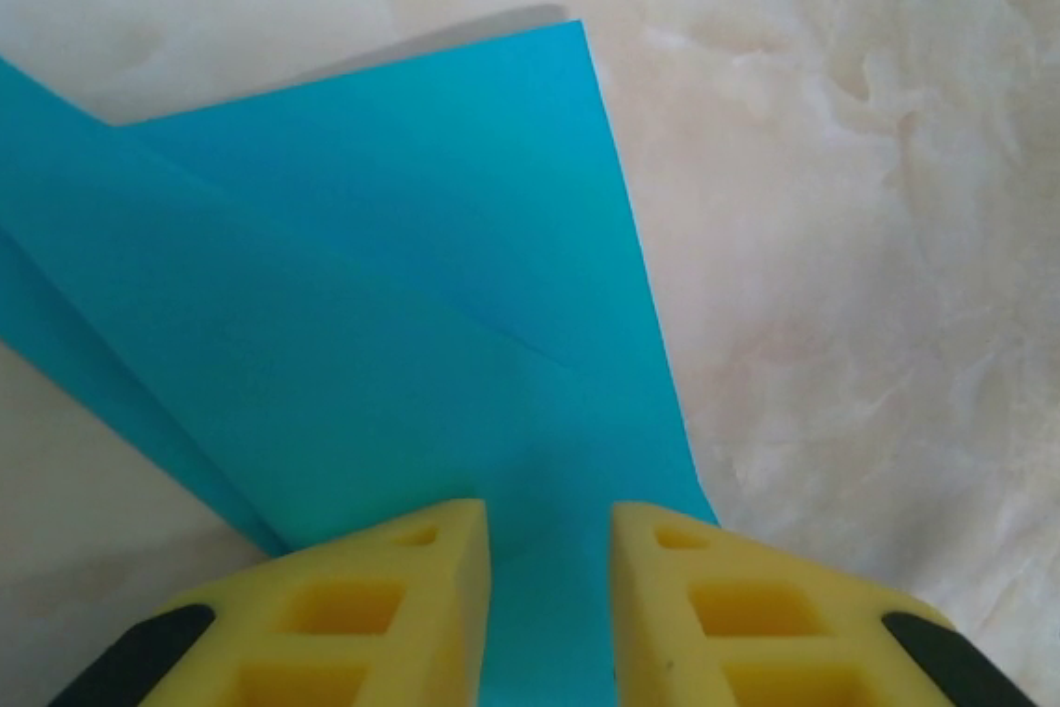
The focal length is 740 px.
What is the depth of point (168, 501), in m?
0.074
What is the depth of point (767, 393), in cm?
12.8
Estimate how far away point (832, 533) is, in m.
0.142
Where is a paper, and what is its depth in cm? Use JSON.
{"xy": [354, 296], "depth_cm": 8.3}
